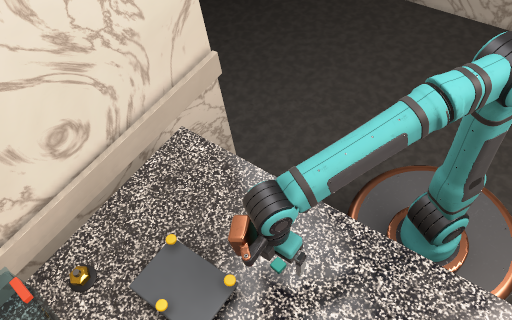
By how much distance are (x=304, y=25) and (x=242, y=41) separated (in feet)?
1.413

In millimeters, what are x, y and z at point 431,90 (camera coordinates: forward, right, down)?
(796, 317, -125)

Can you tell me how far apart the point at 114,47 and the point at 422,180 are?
117.2cm

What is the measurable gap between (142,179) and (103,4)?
486 millimetres

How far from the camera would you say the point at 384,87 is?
2.547 m

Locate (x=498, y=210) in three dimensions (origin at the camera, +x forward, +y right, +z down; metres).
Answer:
(1.551, 0.853, 0.178)

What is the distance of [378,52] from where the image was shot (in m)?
2.723

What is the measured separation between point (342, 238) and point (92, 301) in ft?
2.100

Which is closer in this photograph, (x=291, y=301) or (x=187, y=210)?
(x=291, y=301)

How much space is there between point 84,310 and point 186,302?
0.865 ft

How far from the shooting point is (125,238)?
118.1 cm

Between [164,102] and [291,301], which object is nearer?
[291,301]

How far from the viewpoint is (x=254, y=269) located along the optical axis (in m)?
1.091

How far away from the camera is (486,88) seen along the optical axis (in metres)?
0.806

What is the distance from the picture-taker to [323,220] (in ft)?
3.769

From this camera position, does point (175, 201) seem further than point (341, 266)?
Yes

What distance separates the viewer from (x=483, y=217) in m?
1.542

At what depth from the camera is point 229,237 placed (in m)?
0.857

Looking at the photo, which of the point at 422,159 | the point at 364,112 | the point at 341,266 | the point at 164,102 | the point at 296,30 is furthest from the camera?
the point at 296,30

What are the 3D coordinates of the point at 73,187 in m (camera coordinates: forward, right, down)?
(1.263, -0.523, 0.079)

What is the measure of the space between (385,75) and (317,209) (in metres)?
1.676

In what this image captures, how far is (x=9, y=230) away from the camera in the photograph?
118.4cm

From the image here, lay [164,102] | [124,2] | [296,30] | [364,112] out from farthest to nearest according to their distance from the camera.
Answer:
[296,30]
[364,112]
[164,102]
[124,2]
